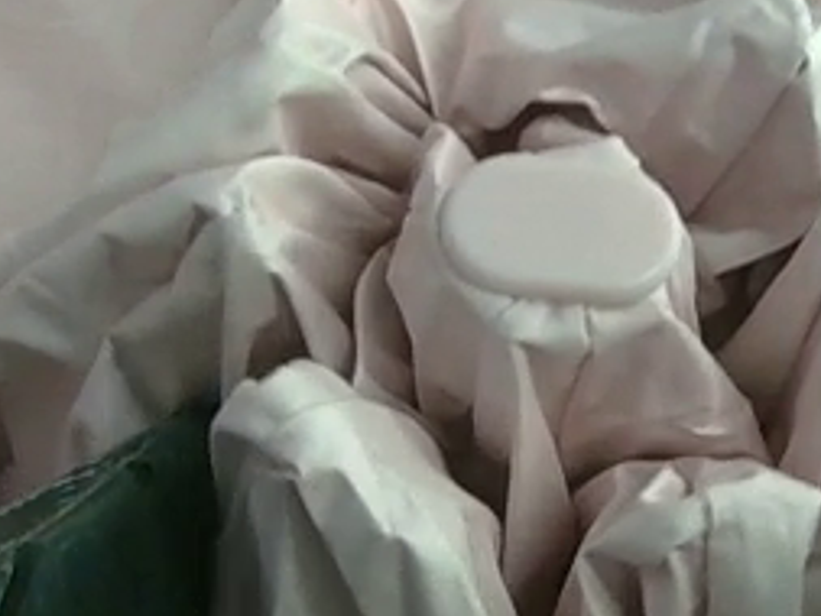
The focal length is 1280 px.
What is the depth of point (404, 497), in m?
0.118
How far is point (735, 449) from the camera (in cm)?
13.8
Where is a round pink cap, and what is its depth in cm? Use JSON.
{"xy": [553, 225], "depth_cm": 13.7}
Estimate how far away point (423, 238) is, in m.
0.138
